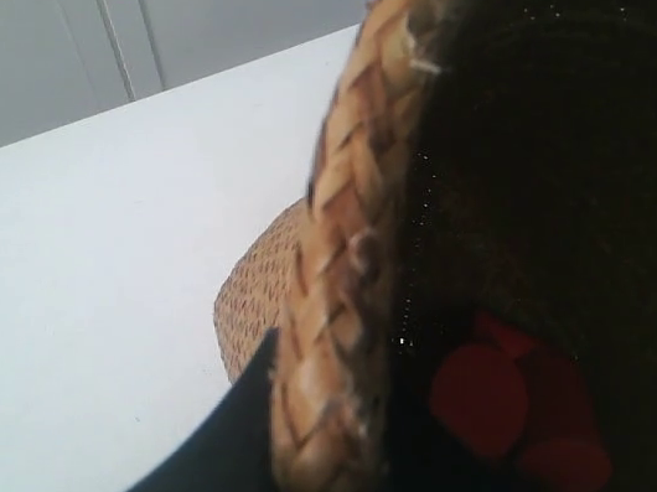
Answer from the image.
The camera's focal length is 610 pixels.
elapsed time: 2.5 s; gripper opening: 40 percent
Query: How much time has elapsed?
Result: The elapsed time is 2.5 s.
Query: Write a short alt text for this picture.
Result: Close-up of a woven tan band in front of a white surface, with red rounded shapes in a dark area on the right.
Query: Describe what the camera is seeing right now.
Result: A tan braided strip, blurred and very close to the camera, runs from the top of the view to the bottom. To its left are a white surface, part of a tan woven object and a grey panelled background. The right side is very dark, with some red rounded shapes near the bottom.
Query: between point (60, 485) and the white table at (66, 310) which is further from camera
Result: The white table at (66, 310).
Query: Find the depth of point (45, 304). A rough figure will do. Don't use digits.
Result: Five hundred fifteen millimetres.
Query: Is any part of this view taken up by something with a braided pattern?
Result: Yes, a tan braided strip runs up the middle of the view.
